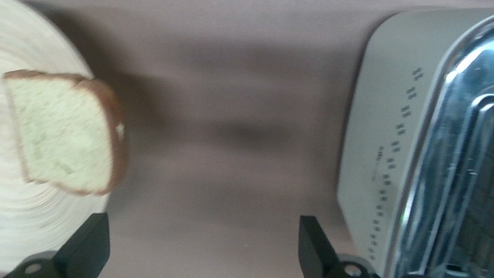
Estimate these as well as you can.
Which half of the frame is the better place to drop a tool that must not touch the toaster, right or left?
Left

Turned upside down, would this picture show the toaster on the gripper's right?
No

